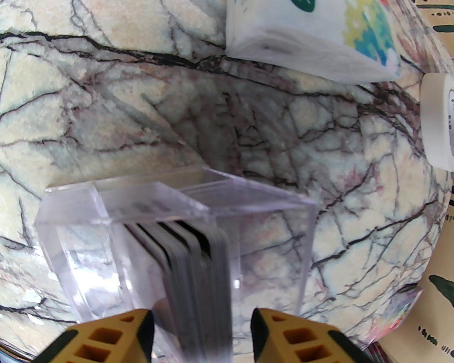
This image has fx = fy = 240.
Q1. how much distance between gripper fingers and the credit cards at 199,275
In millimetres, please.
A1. 32 mm

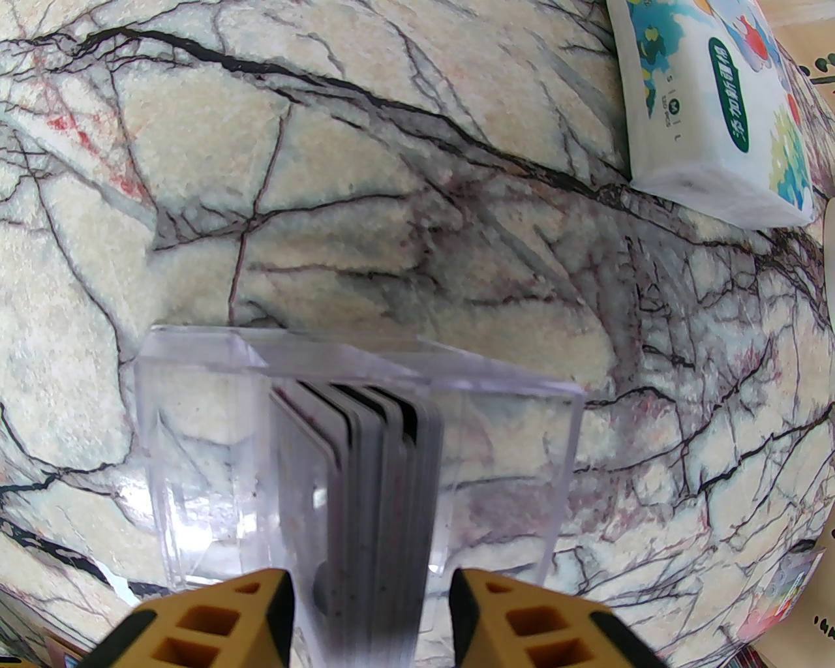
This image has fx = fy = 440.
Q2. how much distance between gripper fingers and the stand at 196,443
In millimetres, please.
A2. 84 mm

